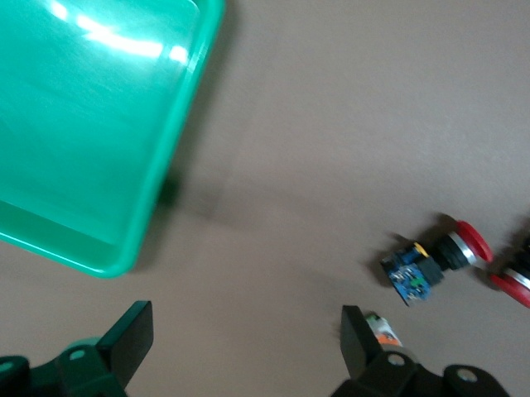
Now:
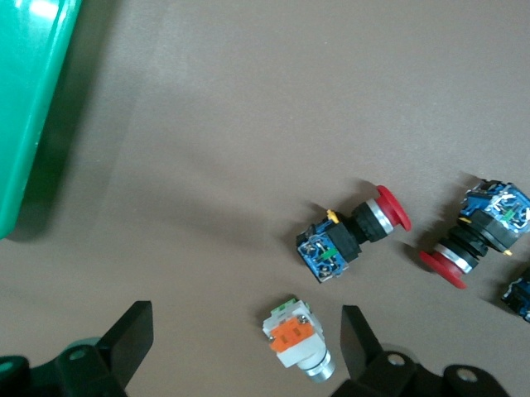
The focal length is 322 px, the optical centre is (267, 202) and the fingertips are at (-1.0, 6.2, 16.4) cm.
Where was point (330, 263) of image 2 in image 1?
[416, 289]
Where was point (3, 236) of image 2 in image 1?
[123, 272]
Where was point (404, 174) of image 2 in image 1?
[479, 207]
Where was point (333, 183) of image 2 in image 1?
[414, 216]
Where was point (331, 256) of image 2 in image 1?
[418, 283]
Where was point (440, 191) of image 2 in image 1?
[510, 221]
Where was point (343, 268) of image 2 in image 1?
[428, 293]
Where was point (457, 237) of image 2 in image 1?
[527, 263]
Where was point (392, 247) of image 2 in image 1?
[470, 273]
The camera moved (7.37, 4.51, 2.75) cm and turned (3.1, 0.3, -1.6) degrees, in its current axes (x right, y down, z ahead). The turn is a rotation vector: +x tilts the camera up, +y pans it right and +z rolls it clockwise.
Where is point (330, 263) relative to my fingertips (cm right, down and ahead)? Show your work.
Same point in image 1: (416, 289)
Lens distortion: small
Without the rotation = (416, 289) rotated by (-3.1, -0.3, 1.6) degrees = (414, 312)
Shift in x = 414 - 330 = 84 px
Pixels from centre = 414 - 267 = 147 px
Depth = (focal length * move right - pixels from centre * move ahead) / shift = (322 * 7.37 - 147 * 2.75) / 84 = (2373.14 - 404.25) / 84 = 1968.89 / 84 = 23.4 cm
Right of the camera = (x - centre x) * depth / focal length = (330 - 267) * 23.4 / 322 = 4.6 cm
Down from the camera = (y - centre y) * depth / focal length = (263 - 202) * 23.4 / 322 = 4.4 cm
From the fingertips = (right, down, depth) - fingertips = (4.6, 4.4, 23.4) - (-1.0, 6.2, 16.4) = (5.6, -1.8, 7.0) cm
Between the fingers? no
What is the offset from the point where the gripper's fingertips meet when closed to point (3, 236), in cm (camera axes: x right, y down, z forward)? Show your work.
Same point in image 1: (123, 272)
Lens distortion: small
Without the rotation = (123, 272) rotated by (-3.1, -0.3, 1.6) degrees = (117, 287)
Shift in x = 117 - 3 = 114 px
Pixels from centre = 117 - 267 = -150 px
Depth = (focal length * move right - pixels from centre * move ahead) / shift = (322 * 7.37 - (-150) * 2.75) / 114 = (2373.14 - (-412.5)) / 114 = 2785.64 / 114 = 24.4 cm
Right of the camera: about -20.2 cm
Down from the camera: about 2.6 cm
From the fingertips = (right, down, depth) - fingertips = (-20.2, 2.6, 24.4) - (-1.0, 6.2, 16.4) = (-19.2, -3.6, 8.0) cm
Between the fingers? no
